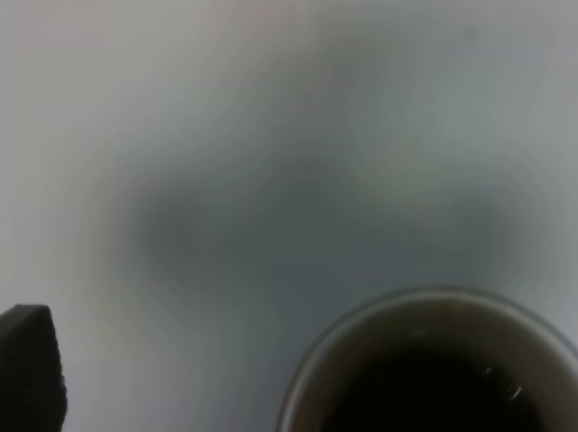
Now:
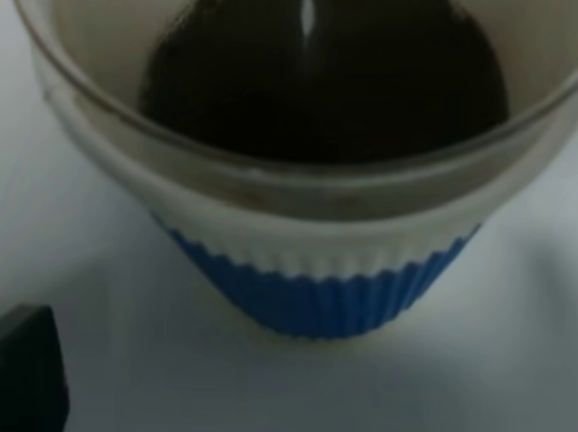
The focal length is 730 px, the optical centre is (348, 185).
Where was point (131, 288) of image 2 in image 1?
out of view
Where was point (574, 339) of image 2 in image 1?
out of view
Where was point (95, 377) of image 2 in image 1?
out of view
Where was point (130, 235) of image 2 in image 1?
out of view
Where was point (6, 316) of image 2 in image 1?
on the gripper
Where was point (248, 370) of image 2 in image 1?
out of view
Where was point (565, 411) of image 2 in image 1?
out of view
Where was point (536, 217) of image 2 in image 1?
out of view
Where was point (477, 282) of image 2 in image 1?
out of view
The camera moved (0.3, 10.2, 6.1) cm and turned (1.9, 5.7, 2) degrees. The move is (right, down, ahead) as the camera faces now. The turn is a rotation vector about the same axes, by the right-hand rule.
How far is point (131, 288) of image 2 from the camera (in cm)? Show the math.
Match in image 1: out of view, so can't triangulate
Estimated depth ~ 16.2 cm
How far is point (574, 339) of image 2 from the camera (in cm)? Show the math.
Match in image 1: out of view, so can't triangulate
Estimated depth ~ 16.7 cm
